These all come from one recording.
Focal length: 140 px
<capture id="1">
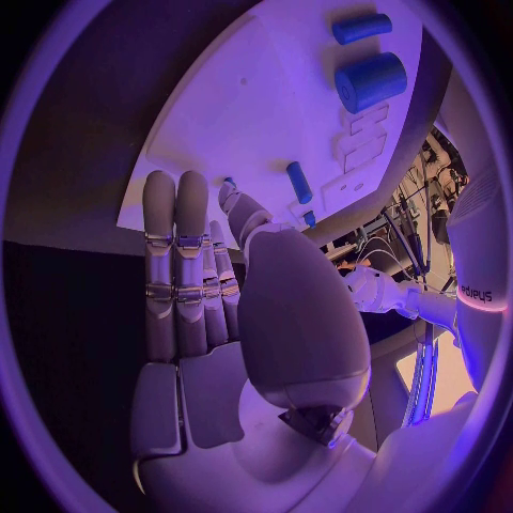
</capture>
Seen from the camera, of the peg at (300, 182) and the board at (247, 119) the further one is the peg.
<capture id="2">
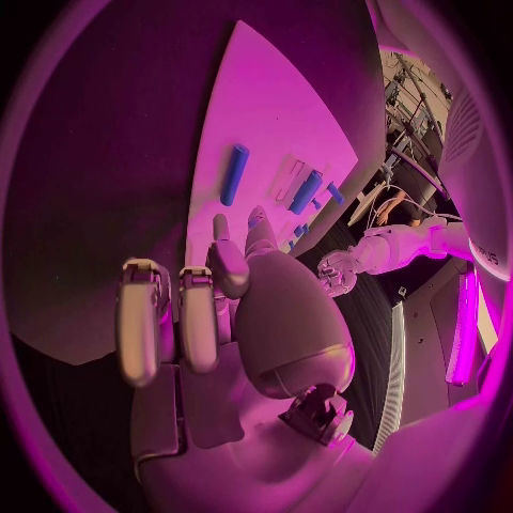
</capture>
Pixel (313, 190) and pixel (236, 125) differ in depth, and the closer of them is pixel (236, 125).
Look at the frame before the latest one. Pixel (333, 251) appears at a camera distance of 1582 mm.
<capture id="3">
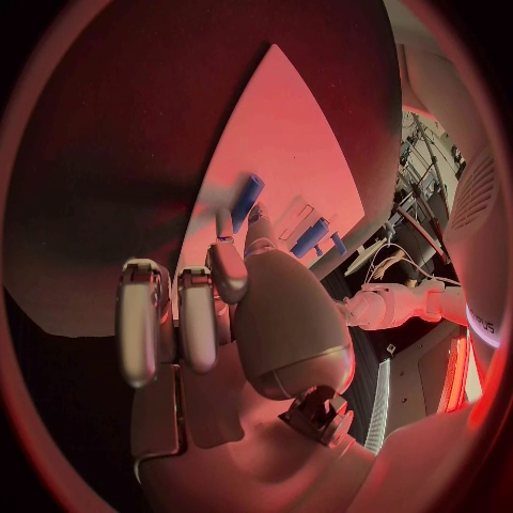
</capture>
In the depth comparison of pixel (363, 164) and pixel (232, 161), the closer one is pixel (232, 161).
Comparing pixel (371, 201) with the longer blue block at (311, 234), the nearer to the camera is the longer blue block at (311, 234).
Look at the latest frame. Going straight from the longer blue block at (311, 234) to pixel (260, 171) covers 115 mm.
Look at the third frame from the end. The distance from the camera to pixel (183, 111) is 74 mm.
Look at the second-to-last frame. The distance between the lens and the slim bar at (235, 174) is 120 mm.
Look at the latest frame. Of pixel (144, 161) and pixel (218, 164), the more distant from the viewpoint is pixel (218, 164).
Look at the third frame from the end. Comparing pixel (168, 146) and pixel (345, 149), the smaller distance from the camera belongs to pixel (168, 146).
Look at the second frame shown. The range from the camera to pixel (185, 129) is 83 mm.
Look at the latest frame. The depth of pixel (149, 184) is 87 mm.
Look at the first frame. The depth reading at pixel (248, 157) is 134 mm.
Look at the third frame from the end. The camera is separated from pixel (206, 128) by 91 mm.
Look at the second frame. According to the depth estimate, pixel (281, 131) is 129 mm from the camera.
